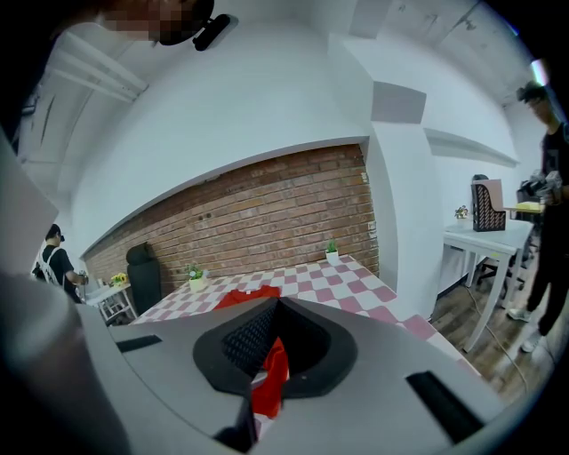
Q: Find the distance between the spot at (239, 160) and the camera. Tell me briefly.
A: About 64.8 cm from the camera.
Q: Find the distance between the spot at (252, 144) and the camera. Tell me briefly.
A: About 62.8 cm from the camera.
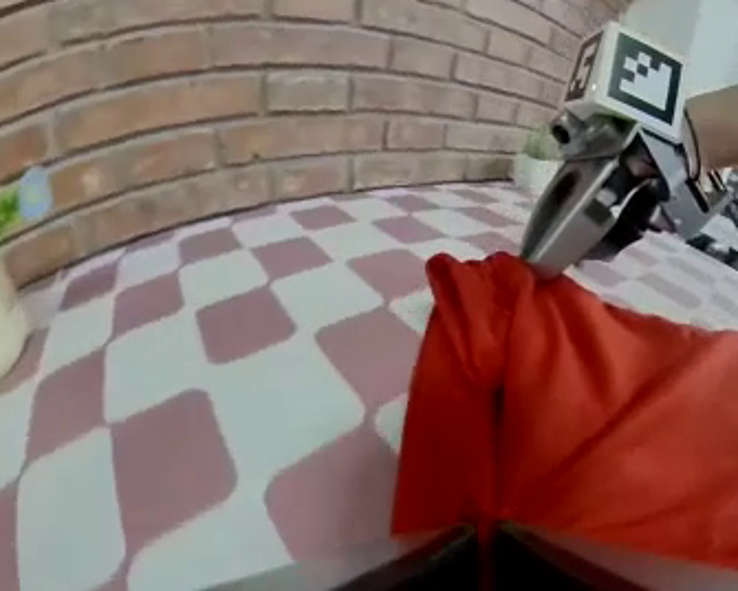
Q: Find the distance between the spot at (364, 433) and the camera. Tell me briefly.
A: About 16.6 cm from the camera.
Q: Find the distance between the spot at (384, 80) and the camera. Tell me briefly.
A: About 48.7 cm from the camera.
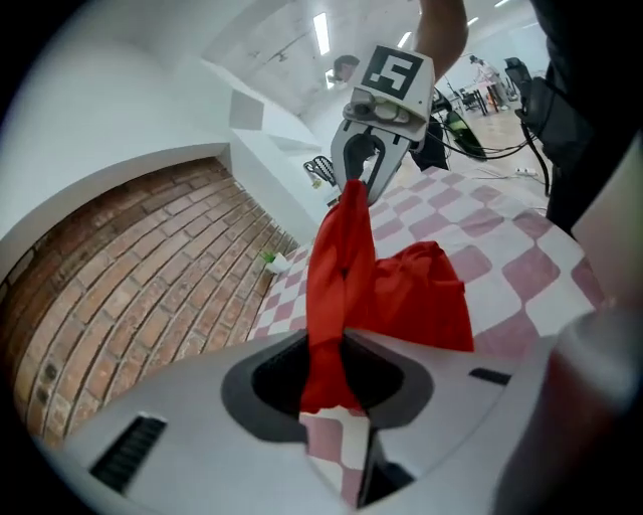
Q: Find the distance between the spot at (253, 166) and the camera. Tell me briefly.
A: About 72.4 cm from the camera.
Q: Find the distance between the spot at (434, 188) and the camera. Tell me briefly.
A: About 36.9 cm from the camera.
